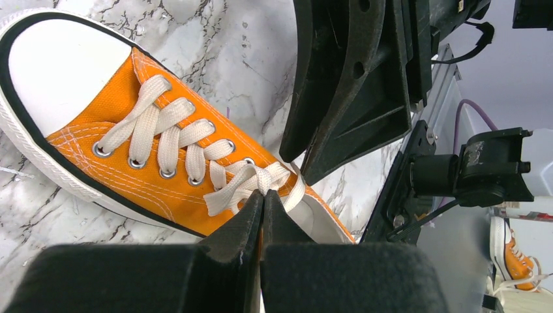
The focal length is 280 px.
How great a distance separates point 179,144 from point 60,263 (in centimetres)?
13.4

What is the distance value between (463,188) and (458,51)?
355 millimetres

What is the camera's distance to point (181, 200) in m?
0.169

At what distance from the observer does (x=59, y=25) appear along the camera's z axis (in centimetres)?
12.9

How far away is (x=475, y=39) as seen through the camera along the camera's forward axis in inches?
21.06

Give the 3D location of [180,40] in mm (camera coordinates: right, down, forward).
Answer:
(-74, -90, 212)

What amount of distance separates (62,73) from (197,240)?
0.447ft

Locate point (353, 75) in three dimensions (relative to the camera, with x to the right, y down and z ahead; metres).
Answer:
(0.042, -0.047, 0.157)

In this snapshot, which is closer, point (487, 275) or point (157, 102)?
point (157, 102)

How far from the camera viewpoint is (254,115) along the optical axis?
0.254 meters

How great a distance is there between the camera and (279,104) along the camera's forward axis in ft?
0.899

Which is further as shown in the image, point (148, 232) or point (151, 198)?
point (148, 232)

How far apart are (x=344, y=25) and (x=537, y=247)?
827mm

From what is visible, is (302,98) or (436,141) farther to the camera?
(436,141)

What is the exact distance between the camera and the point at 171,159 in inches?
6.18

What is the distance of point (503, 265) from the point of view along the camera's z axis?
68.8 cm

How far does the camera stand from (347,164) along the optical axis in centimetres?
34.3
